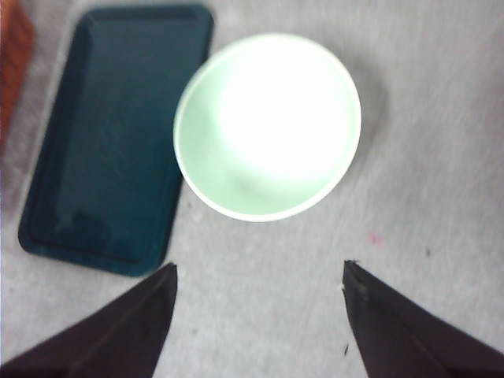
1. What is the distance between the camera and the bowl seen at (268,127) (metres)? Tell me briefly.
From the lens, the bowl seen at (268,127) is about 0.312 metres away.
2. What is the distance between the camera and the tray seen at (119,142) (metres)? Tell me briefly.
From the lens, the tray seen at (119,142) is about 0.343 metres away.
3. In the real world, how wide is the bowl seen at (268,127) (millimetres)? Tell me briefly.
The bowl seen at (268,127) is roughly 138 millimetres across.
